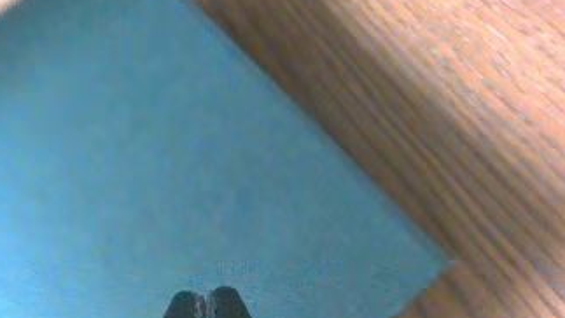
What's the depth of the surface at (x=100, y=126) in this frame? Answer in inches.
8.6 inches
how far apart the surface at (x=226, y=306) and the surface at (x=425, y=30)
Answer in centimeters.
23.1 centimeters
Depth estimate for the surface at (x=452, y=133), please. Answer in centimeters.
27.7 centimeters
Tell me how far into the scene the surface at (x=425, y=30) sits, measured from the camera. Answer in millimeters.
287 millimeters
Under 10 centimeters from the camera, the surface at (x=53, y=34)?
no
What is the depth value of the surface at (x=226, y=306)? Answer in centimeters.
8.7 centimeters
